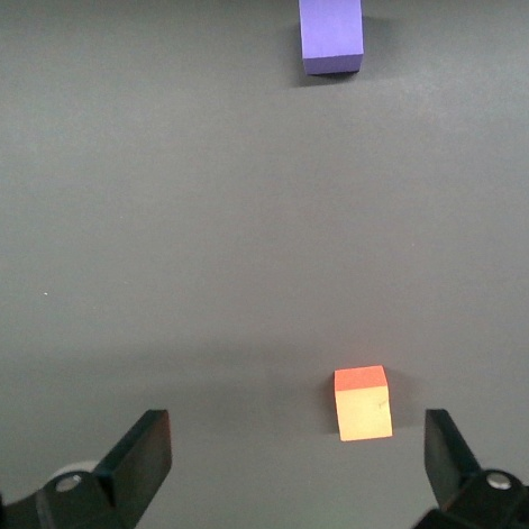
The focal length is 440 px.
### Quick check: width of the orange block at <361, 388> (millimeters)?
That'd be about 59 mm.

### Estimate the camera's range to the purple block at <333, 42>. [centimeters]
Around 43.2 cm.

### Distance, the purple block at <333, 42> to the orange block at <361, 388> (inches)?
Close to 14.6 in.

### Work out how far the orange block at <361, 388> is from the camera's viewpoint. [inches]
Roughly 19.7 in.

